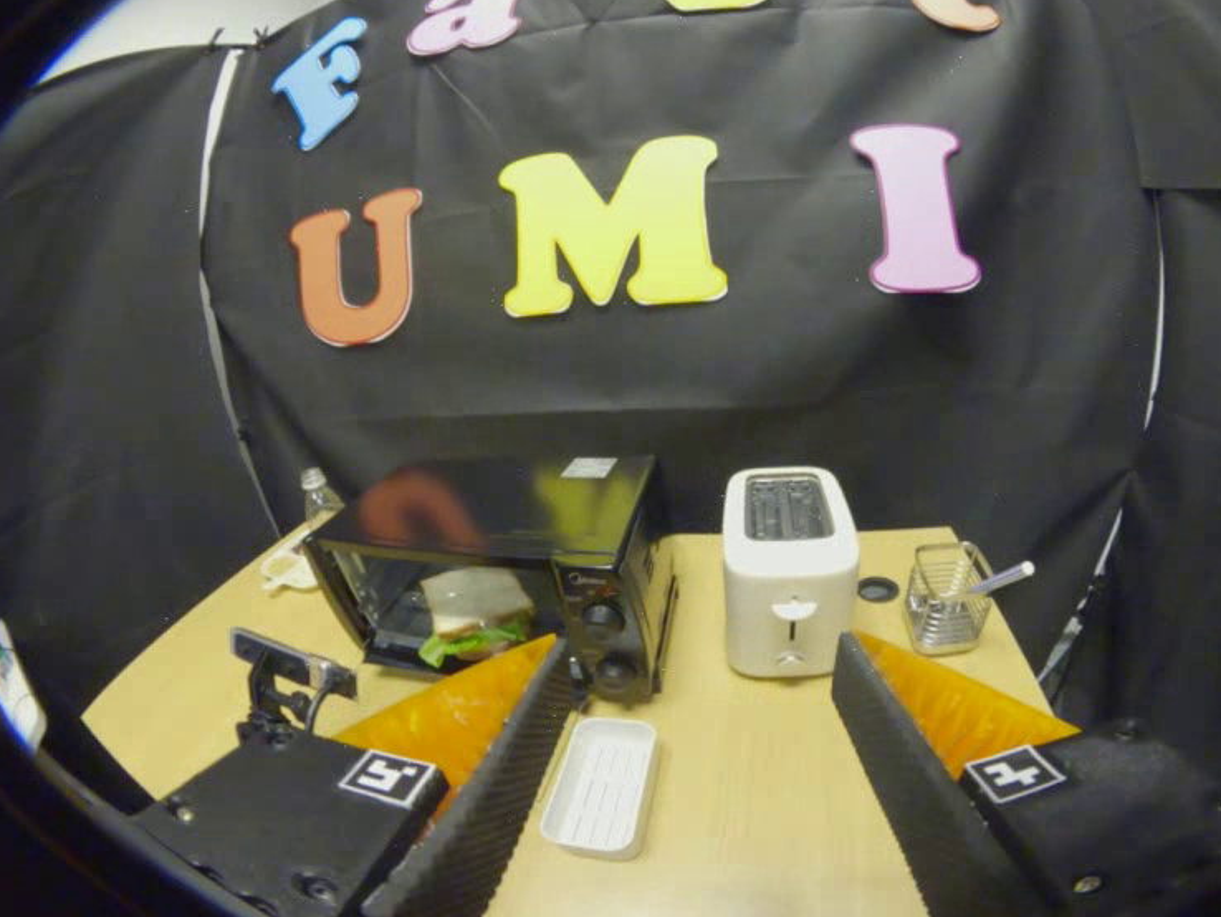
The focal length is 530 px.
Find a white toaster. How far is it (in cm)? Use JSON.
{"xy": [788, 532], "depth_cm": 45.0}
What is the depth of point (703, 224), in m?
0.72
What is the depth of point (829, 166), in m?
0.66
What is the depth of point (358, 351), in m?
0.84
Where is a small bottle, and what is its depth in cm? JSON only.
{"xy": [318, 504], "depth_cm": 53.7}
